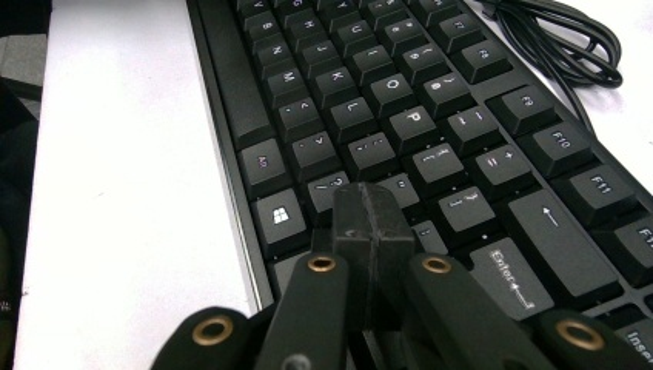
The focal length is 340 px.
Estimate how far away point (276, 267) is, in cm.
10.6
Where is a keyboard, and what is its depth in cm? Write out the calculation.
Position in the image: (401, 116)
Opposite edges: (230, 173), (627, 173)
Apparent size = 627 - 230 = 397 px
Physical size ≈ 13.8 cm
Depth = focal length · physical size / apparent size = 340 · 13.8 / 397 = 11.8 cm
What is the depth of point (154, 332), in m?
0.12
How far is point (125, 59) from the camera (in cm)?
19.4
